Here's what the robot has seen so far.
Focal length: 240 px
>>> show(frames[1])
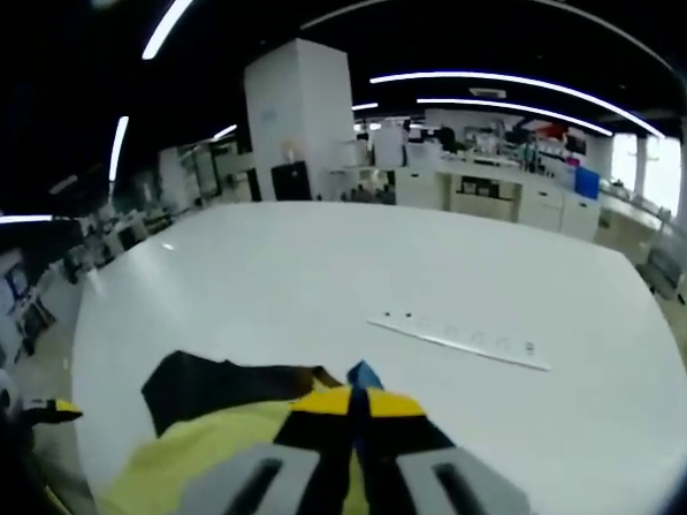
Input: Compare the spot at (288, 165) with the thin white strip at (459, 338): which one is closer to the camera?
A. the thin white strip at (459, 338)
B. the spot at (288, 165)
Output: A
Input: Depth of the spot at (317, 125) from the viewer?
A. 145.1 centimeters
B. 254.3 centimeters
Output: B
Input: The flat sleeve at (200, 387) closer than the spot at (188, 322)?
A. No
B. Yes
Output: B
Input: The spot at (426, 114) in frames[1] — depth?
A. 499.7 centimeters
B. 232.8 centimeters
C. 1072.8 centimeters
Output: A
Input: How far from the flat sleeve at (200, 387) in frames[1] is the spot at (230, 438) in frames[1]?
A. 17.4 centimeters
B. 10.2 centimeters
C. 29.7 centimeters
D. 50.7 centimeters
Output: B
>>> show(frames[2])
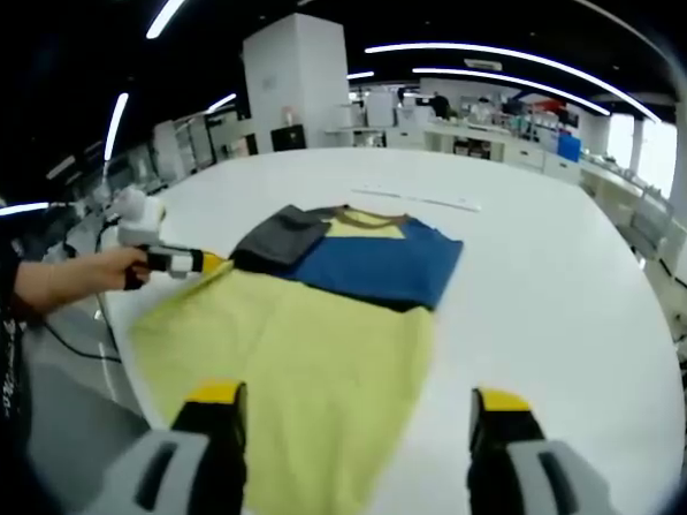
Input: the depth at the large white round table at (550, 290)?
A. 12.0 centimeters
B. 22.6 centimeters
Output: B
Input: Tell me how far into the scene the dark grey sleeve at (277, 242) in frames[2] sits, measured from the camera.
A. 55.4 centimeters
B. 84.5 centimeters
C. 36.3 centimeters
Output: C
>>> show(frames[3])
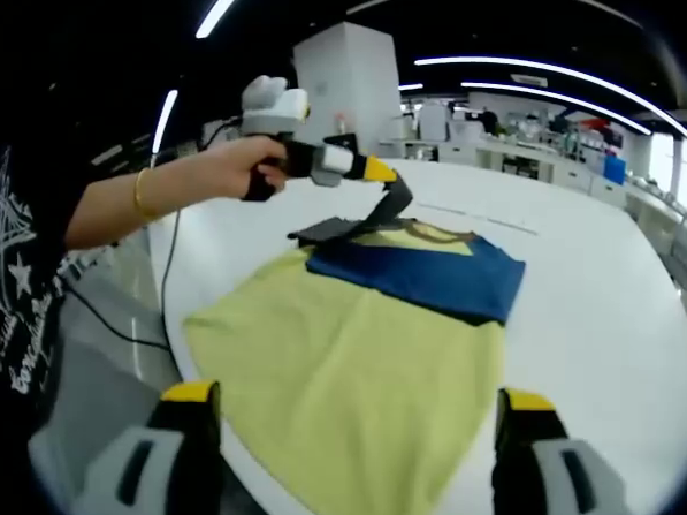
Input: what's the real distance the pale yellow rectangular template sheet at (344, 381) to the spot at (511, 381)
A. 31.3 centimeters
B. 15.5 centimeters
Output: B
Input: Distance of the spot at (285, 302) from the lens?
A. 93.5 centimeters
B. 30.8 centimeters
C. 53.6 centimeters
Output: B
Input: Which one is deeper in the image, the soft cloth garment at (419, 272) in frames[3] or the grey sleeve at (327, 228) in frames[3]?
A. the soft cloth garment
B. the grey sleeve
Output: B
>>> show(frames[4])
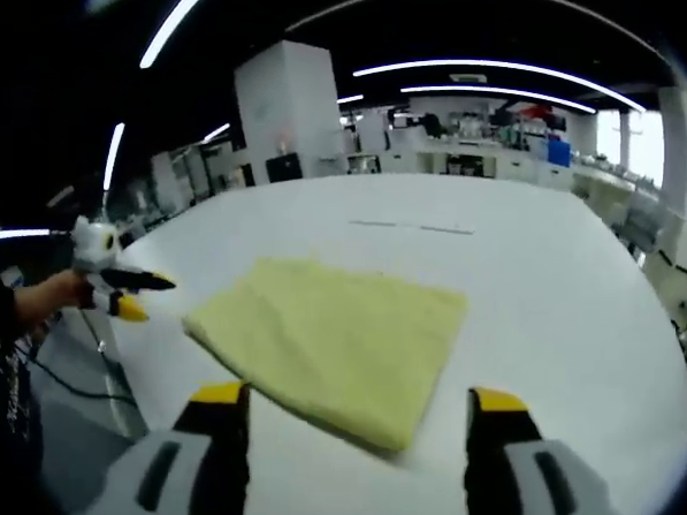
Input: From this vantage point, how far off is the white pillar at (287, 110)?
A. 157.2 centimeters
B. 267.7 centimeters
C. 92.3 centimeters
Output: B
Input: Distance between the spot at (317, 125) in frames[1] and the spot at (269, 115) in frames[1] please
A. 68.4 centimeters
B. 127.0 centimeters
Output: A
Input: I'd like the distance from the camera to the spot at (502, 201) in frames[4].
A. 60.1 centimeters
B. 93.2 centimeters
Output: A
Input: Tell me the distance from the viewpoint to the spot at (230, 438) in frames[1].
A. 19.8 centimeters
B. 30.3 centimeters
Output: A
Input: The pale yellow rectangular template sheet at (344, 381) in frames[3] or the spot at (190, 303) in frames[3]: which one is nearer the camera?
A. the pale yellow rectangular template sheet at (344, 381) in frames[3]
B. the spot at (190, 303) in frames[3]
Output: A
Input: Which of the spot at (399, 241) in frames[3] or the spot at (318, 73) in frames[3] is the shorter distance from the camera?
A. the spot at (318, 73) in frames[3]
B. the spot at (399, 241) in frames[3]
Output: B
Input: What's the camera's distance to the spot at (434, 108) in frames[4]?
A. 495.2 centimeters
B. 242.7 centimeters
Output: A
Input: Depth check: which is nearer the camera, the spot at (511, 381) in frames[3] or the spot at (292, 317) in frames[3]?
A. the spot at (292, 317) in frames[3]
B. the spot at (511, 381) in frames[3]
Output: B
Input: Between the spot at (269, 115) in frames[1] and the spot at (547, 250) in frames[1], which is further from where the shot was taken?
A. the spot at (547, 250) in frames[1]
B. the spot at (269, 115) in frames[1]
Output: B
